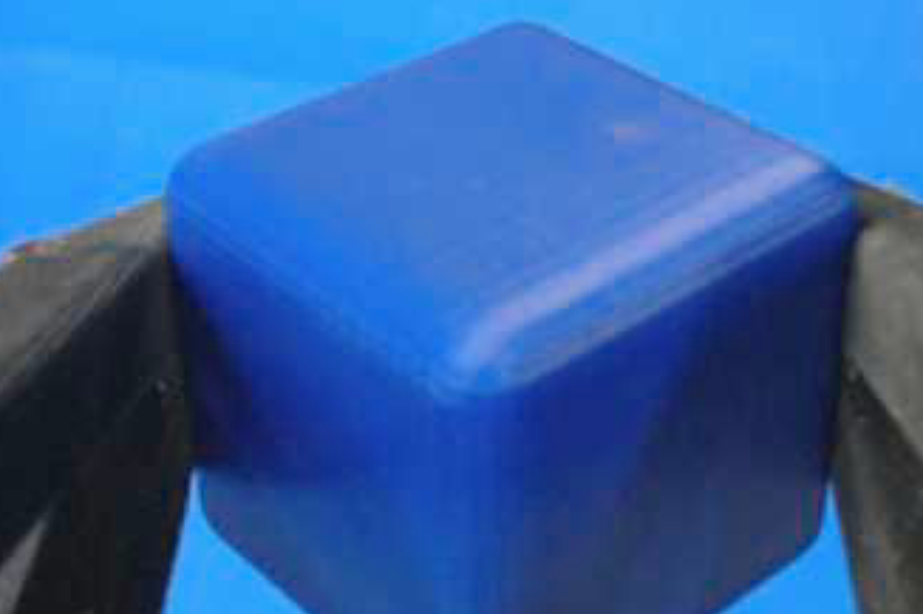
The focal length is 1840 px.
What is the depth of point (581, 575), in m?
0.13
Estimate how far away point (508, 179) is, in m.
0.13
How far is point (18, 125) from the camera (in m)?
0.53
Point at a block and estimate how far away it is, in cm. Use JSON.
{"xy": [511, 355], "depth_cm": 11.8}
